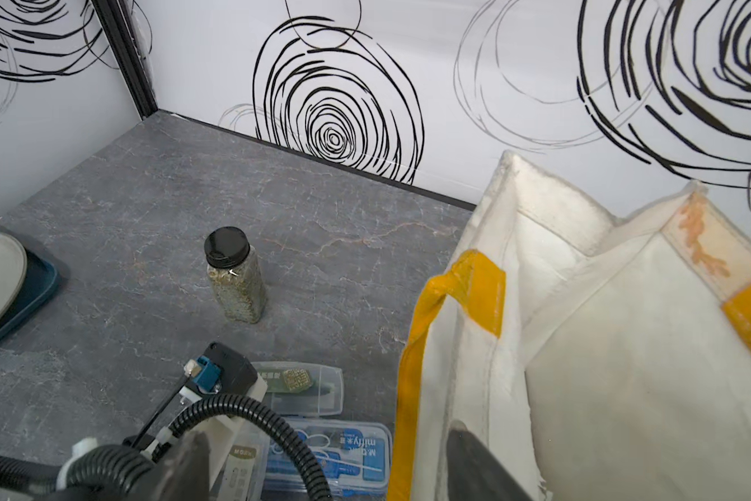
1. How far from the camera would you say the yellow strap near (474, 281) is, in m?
0.200 m
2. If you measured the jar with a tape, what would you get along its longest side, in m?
0.107 m
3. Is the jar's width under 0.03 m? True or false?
false
